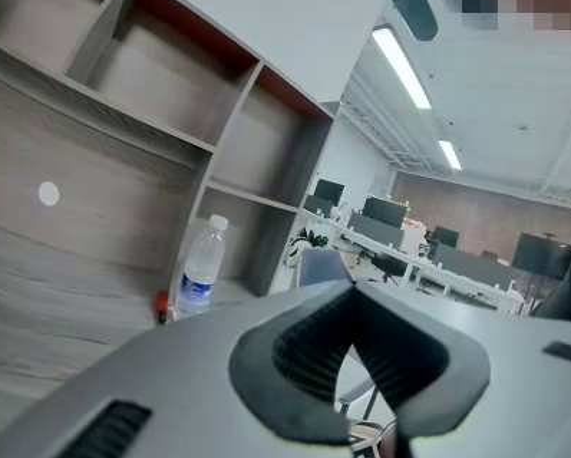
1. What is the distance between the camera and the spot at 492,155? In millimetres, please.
Approximately 2407 millimetres.
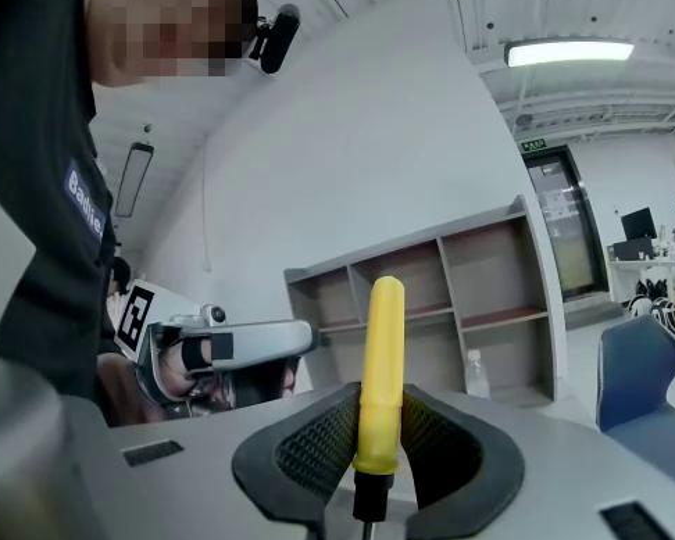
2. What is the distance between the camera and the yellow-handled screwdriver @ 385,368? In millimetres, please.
Approximately 95 millimetres.
